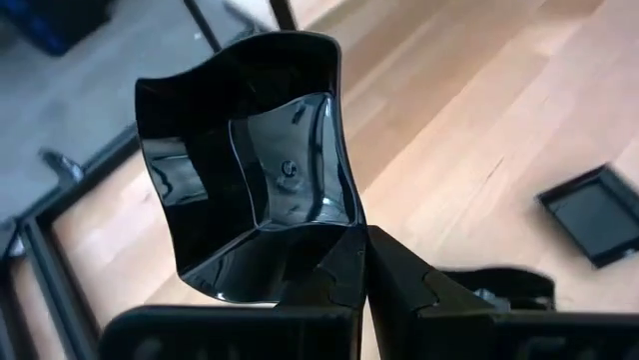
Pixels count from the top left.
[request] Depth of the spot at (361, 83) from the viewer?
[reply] 14.3 in
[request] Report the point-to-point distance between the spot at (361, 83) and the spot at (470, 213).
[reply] 7.2 in
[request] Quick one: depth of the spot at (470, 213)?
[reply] 11.0 in
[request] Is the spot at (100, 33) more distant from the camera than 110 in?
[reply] nope
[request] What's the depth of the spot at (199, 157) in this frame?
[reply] 5.6 in
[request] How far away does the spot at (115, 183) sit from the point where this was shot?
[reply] 14.6 in
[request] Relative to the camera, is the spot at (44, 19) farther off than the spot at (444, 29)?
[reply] yep
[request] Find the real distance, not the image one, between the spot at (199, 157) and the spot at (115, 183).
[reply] 11.6 in
